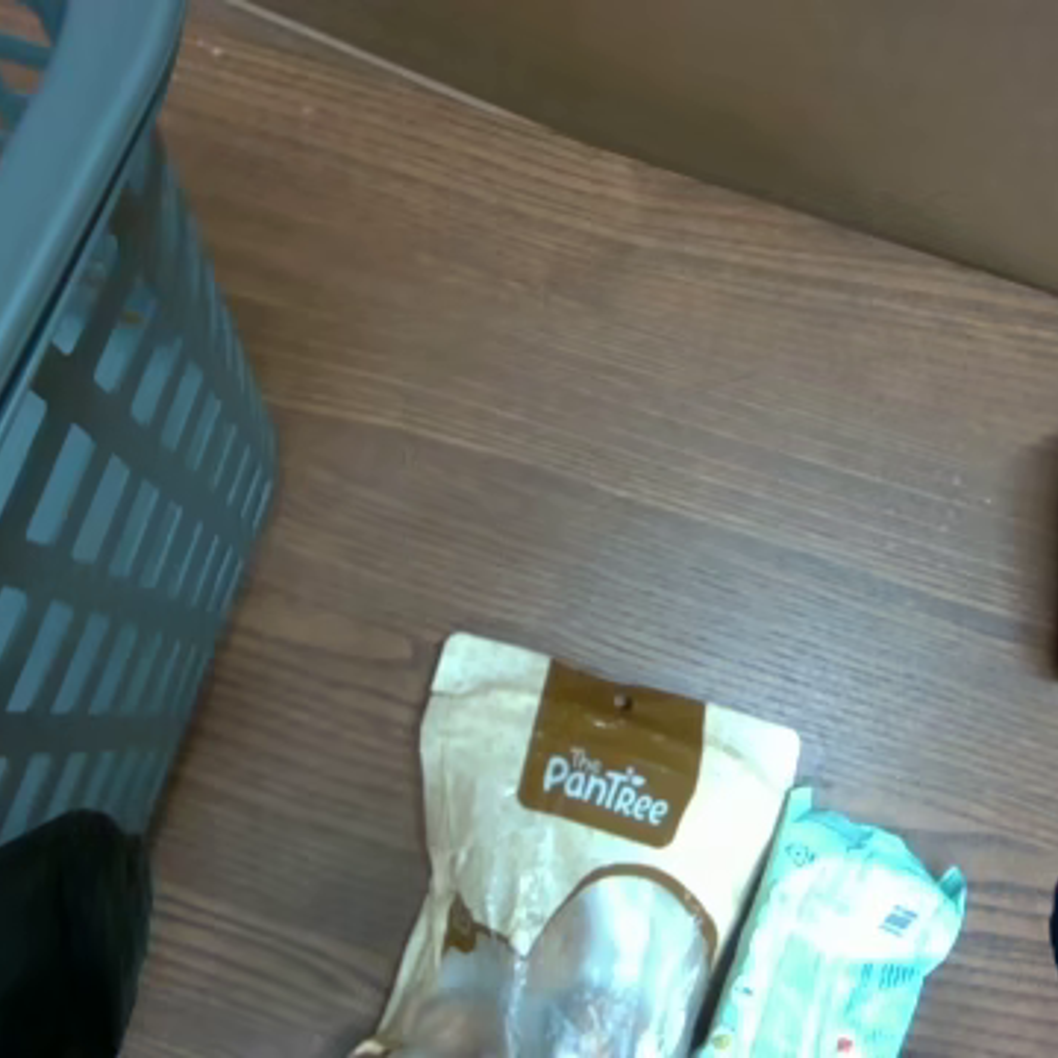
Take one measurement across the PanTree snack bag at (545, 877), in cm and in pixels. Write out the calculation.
Real size ≈ 12.2 cm
Opposite edges: (431, 849), (733, 924)
Size in the image = sqrt((733 - 431)^2 + (924 - 849)^2) = 311 px
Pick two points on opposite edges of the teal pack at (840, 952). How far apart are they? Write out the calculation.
Real size ≈ 7.3 cm
Opposite edges: (749, 920), (920, 980)
Size in the image = sqrt((920 - 749)^2 + (980 - 920)^2) = 181 px
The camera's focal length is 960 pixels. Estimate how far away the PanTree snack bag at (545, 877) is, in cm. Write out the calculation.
Distance = focal length * real size / size in the image = 960 * 12.2 / 311 = 37.7 cm
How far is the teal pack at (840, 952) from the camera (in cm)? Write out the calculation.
Distance = focal length * real size / size in the image = 960 * 7.3 / 181 = 38.7 cm
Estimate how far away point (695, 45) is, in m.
0.396
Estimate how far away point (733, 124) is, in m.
0.430
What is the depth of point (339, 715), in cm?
39.9
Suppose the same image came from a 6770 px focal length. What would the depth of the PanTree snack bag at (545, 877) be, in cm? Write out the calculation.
Distance = focal length * real size / size in the image = 6770 * 12.2 / 311 = 265.6 cm
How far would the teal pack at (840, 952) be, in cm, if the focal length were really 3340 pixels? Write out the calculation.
Distance = focal length * real size / size in the image = 3340 * 7.3 / 181 = 134.7 cm
